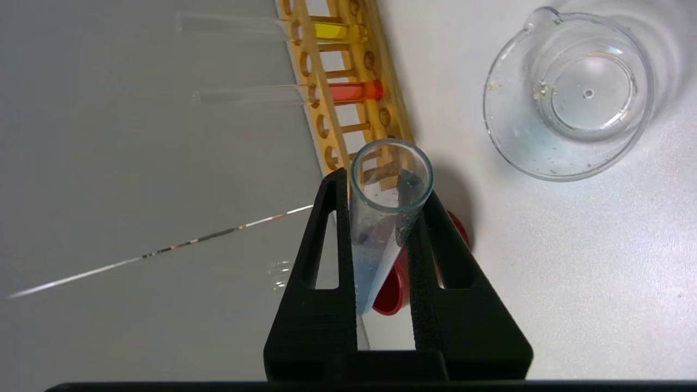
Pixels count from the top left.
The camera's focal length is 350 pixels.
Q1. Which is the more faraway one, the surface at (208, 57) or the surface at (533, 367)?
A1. the surface at (208, 57)

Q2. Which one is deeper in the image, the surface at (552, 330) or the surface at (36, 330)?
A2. the surface at (36, 330)

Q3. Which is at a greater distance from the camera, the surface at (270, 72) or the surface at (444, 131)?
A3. the surface at (270, 72)

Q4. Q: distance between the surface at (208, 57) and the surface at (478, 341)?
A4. ~502 mm

